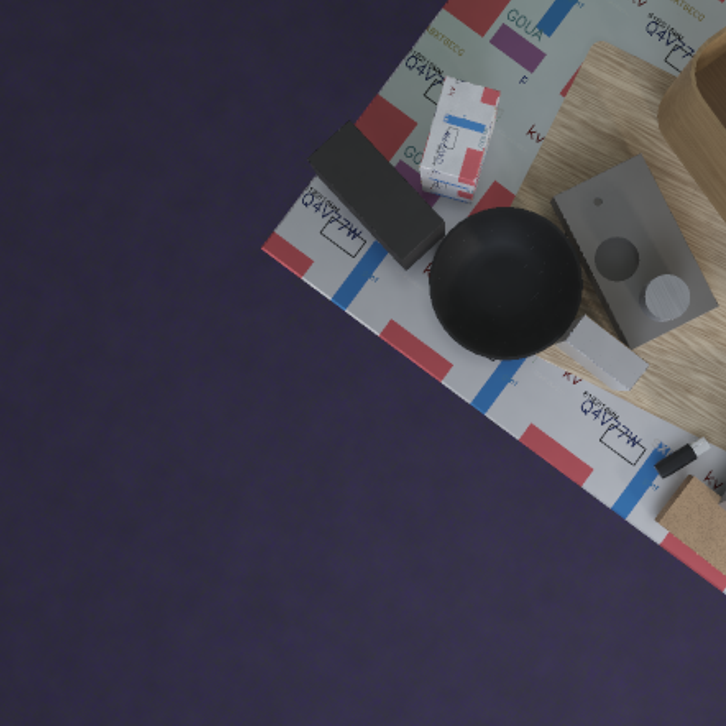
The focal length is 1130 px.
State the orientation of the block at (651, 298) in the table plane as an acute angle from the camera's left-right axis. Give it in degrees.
64°

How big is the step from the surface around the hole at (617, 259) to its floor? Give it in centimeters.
1.9 cm

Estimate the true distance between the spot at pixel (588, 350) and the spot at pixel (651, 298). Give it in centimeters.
8.1 cm

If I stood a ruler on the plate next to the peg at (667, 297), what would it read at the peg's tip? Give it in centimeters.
3.1 cm

